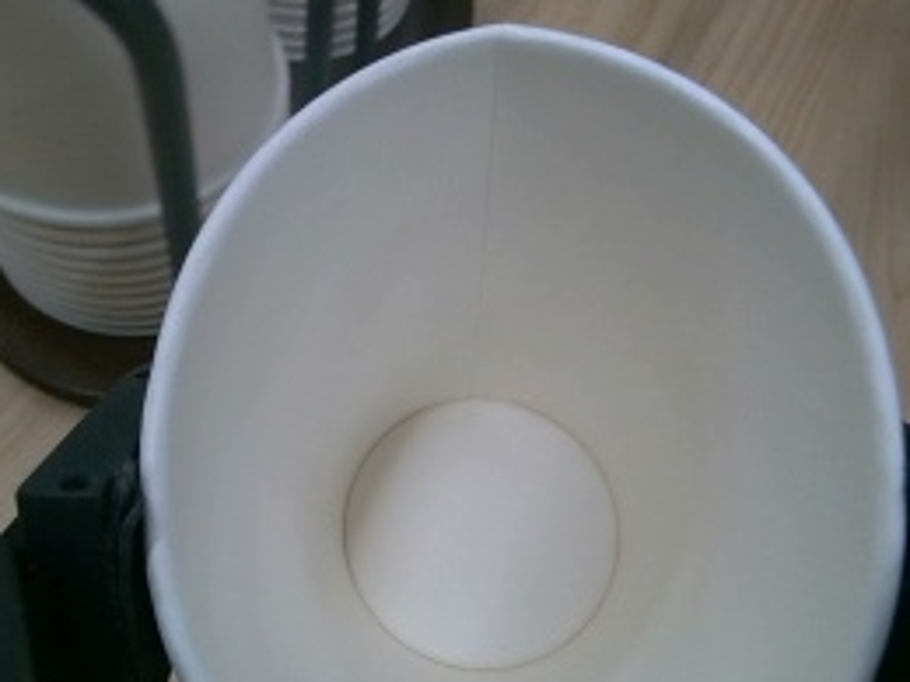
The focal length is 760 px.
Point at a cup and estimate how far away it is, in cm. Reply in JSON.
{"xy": [526, 428], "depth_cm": 14.0}
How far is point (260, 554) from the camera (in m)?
0.090
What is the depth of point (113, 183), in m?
0.141
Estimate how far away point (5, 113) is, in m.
0.128
